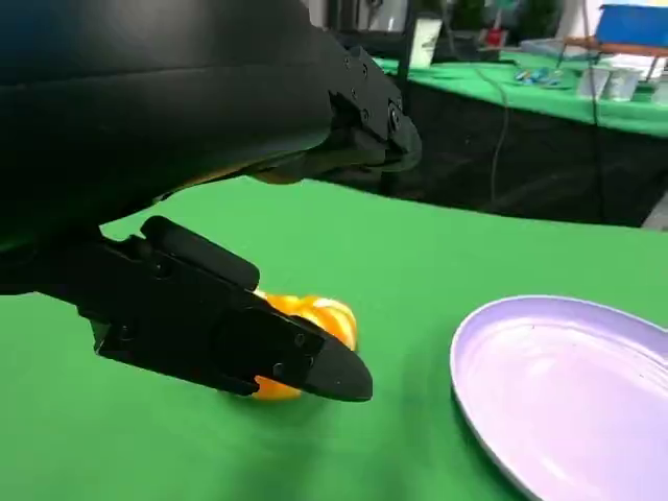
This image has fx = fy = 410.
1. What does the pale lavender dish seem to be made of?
It seems to be made of smooth plastic.
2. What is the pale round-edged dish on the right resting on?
It is resting on a green tabletop.
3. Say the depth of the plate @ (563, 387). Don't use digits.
twenty-eight centimetres
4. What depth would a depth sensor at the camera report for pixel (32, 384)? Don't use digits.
twenty-six centimetres
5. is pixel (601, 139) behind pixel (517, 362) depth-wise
yes
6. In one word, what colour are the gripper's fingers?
Black
